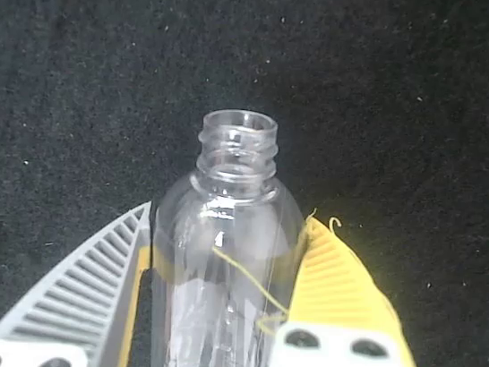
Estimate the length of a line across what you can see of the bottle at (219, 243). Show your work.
Physical size ~ 4.1 cm
Opposite edges: (153, 243), (305, 245)
Size in the image = sqrt((305 - 153)**2 + (245 - 243)**2) = 152 px
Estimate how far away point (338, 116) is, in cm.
12.9
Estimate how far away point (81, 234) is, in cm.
14.2
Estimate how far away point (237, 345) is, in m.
0.10
